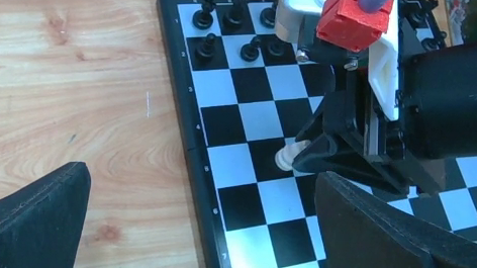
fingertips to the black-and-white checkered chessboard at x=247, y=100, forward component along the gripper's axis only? 15.9 centimetres
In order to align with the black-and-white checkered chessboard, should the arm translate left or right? right
